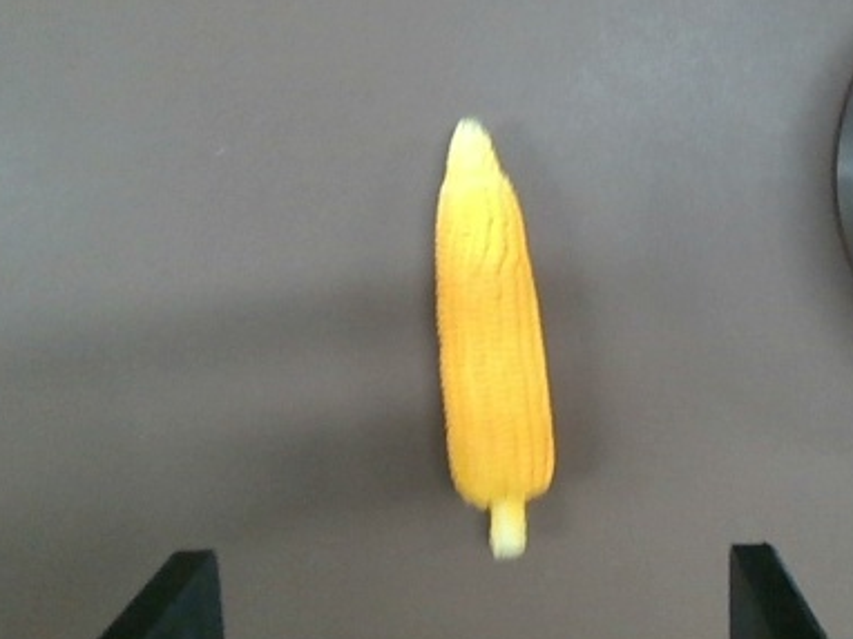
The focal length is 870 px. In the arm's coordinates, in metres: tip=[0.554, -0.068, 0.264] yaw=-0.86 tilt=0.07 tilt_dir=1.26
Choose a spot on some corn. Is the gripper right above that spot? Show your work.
Corn: pixel (487, 307)
Where the gripper would land: (523, 345)
Gap right in the image ≈ -0.016 m
Gap up in the image ≈ 0.019 m
Image right, in the arm's axes = (cos(yaw), sin(yaw)) = (cos(-0.86), sin(-0.86)) = (0.652, -0.758)
Image up, in the arm's axes = (-sin(yaw), cos(yaw)) = (0.758, 0.652)
Move = gap right × image right + gap up × image up = -0.016 × (0.652, -0.758) + 0.019 × (0.758, 0.652) = (0.004, 0.025) m
Goal = tip + move = (0.554, -0.068) + (0.004, 0.025) = (0.558, -0.043) m
Distance to move = √(0.004² + 0.025²) = 0.025 m
Lined up (within 0.02 m)? 0.025 ≥ 0.02, so no
